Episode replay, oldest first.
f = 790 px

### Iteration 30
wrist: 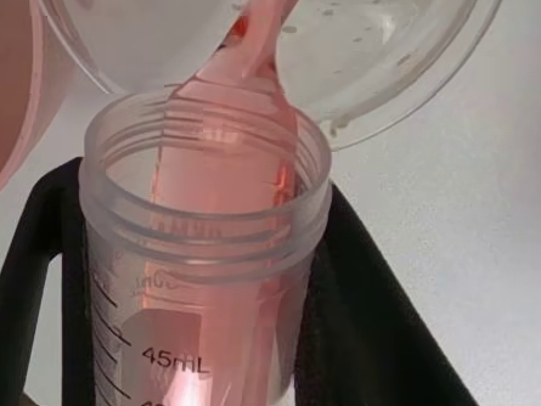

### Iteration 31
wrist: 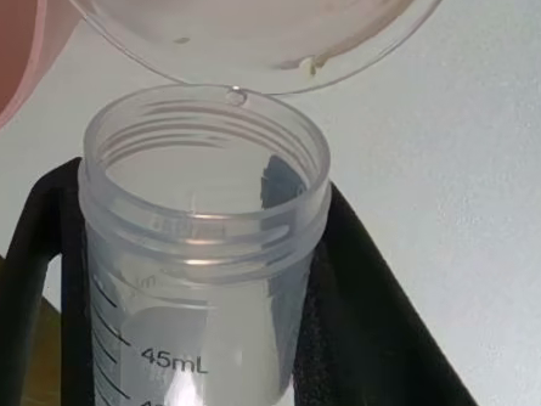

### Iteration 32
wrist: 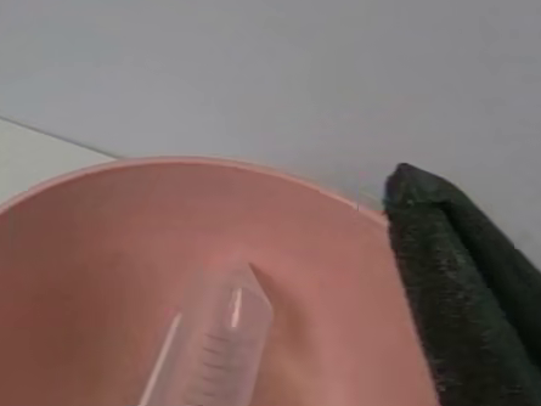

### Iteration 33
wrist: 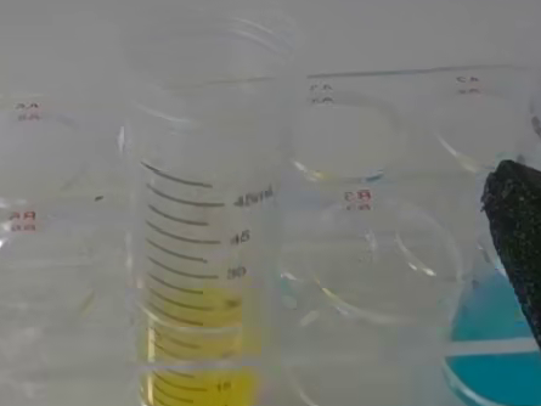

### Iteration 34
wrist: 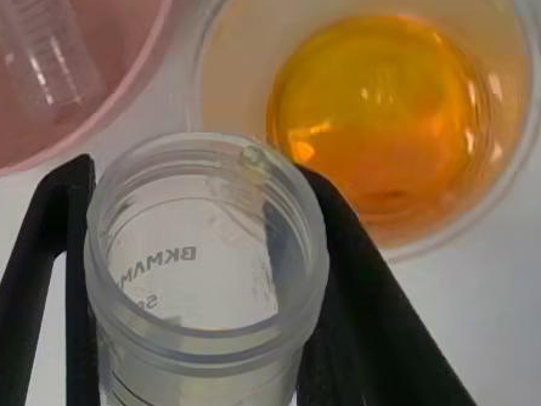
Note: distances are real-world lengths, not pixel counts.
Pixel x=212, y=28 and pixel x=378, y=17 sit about 6.1 cm from each other.
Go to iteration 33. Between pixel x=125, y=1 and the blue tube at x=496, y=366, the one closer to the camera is the blue tube at x=496, y=366.
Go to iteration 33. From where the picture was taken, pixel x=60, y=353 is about 22.3 cm away.
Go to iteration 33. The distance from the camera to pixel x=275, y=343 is 23.5 cm.
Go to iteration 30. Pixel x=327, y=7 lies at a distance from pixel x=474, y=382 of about 13.5 cm.
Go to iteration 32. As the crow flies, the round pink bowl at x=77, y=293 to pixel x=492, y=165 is 15.8 cm.
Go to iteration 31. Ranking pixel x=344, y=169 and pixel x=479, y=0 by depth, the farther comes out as pixel x=344, y=169.
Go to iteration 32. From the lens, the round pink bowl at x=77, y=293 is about 24.0 cm away.
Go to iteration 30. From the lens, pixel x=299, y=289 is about 10.6 cm away.
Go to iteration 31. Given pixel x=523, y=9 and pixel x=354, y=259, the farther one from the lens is pixel x=523, y=9.
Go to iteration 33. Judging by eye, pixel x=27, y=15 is 33.9 cm from the camera.
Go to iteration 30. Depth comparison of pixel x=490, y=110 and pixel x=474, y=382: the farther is pixel x=474, y=382.
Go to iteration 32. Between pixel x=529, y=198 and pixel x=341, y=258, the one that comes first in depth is pixel x=341, y=258.
